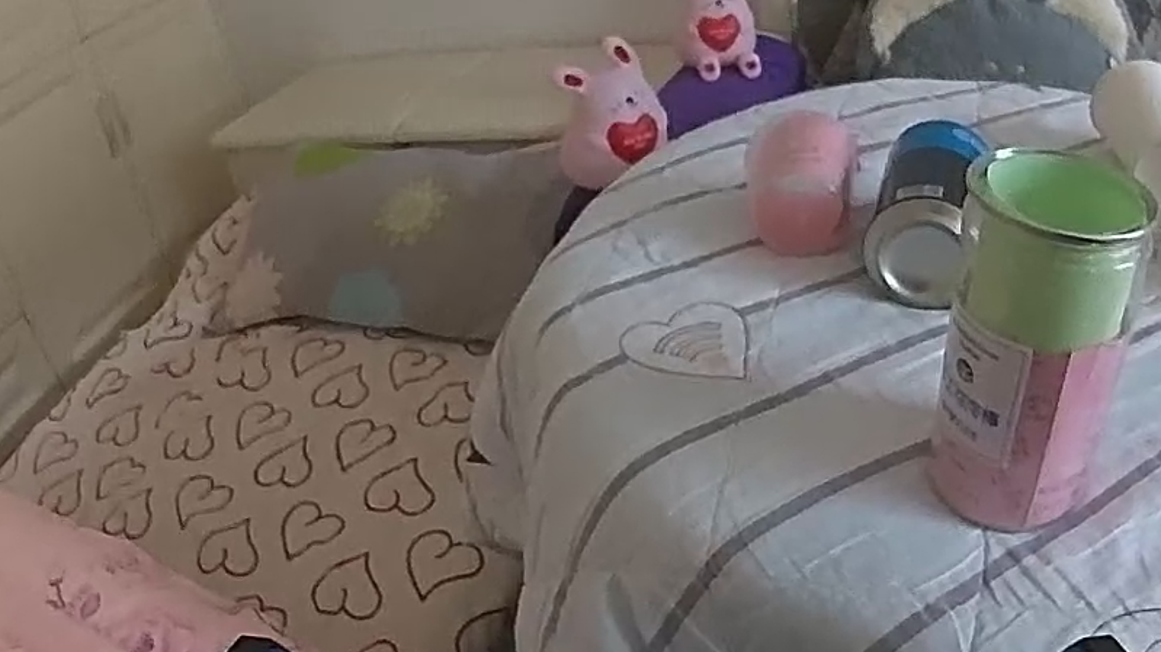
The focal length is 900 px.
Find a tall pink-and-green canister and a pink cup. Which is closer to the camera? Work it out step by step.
Tall pink-and-green canister: at (1039, 337), depth ≈ 27.4 cm
Pink cup: at (804, 183), depth ≈ 46.9 cm
Comparison: 27.4 < 46.9
Closer to the camera: tall pink-and-green canister
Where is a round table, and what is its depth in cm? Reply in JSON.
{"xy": [776, 593], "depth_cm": 33.1}
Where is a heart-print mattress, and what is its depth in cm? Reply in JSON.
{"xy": [253, 447], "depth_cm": 108.6}
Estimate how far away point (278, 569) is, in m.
0.918
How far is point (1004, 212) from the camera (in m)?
0.266
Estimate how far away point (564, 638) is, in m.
0.405
